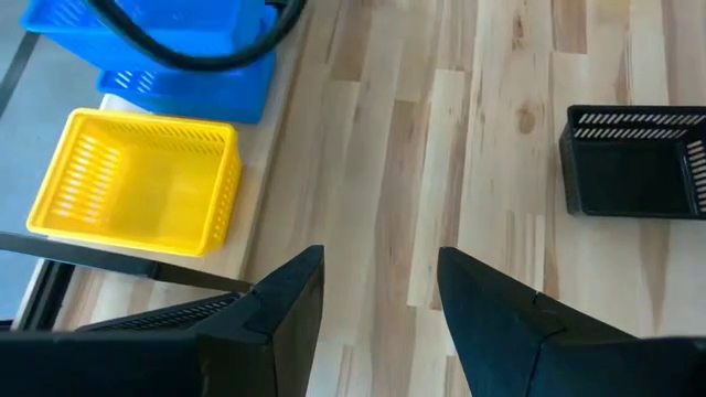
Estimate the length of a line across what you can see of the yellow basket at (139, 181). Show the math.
Physical size ≈ 16.2 cm
Edges: (48, 168), (236, 194)
Size in the image = √((236 - 48)² + (194 - 168)²) = 190 px
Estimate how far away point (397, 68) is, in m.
0.441
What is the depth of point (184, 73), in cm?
38.6
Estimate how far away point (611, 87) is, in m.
0.419
